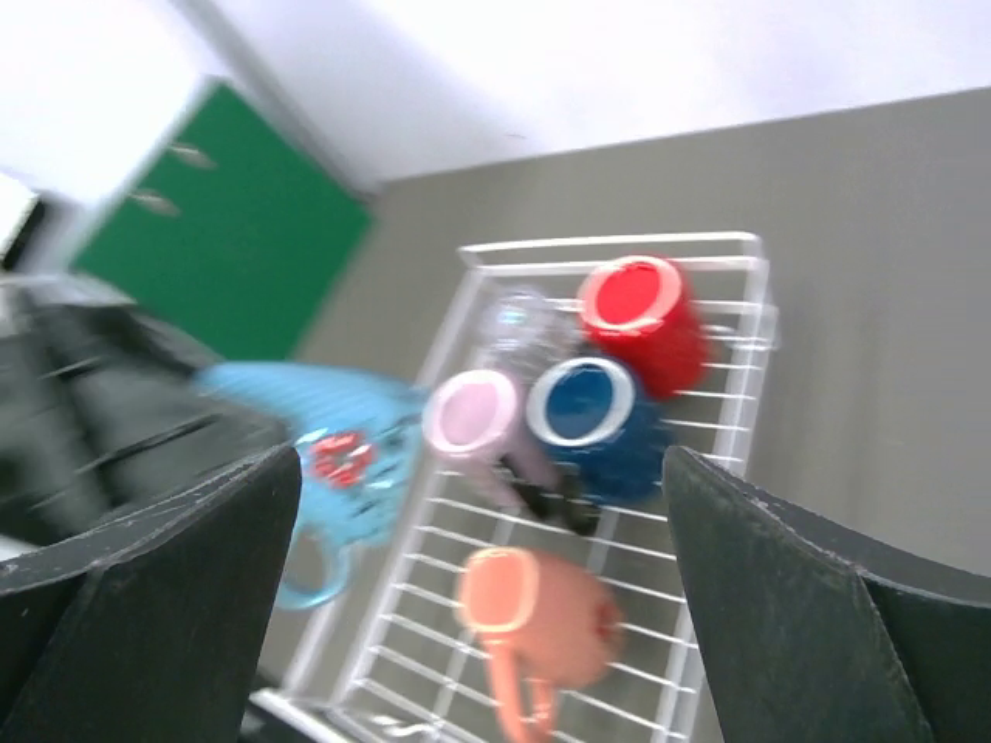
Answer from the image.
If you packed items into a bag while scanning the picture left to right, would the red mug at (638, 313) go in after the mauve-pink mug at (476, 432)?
yes
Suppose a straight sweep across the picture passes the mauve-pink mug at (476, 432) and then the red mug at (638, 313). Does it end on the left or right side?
right
